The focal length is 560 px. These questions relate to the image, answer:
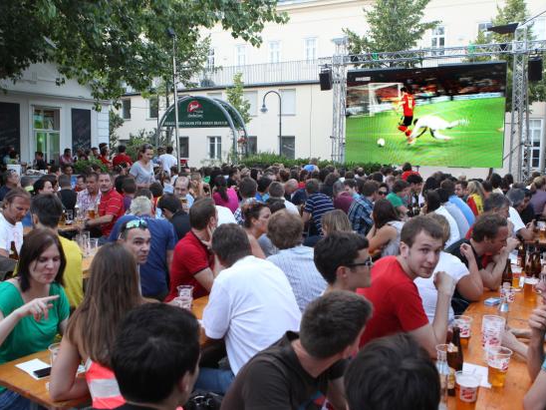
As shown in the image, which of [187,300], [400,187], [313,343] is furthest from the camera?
[400,187]

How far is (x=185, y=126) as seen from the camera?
67.3 feet

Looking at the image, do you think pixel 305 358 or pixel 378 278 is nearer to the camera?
pixel 305 358

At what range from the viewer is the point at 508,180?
12297mm

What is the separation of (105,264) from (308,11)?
106 feet

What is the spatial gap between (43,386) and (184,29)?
10530mm

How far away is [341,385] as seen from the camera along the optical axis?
267 cm

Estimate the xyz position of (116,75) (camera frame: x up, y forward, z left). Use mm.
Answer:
(2955, 12672, 3580)

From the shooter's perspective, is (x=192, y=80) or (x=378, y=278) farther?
(x=192, y=80)

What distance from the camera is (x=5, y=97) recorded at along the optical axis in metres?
18.1

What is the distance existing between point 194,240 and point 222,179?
15.4ft

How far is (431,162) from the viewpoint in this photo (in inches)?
818

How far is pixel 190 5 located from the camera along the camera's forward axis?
39.5ft

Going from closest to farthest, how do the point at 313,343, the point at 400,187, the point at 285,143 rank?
the point at 313,343 < the point at 400,187 < the point at 285,143

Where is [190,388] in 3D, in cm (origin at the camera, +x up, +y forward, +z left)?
(-67, 202, 30)

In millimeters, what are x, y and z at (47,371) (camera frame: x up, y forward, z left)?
(-981, 3275, 1331)

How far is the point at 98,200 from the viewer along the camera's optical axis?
356 inches

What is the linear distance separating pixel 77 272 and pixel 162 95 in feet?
96.0

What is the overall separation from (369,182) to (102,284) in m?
6.42

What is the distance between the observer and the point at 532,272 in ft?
18.9

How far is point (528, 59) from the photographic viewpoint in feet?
58.1

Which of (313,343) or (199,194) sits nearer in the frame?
(313,343)

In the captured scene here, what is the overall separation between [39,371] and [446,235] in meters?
3.33
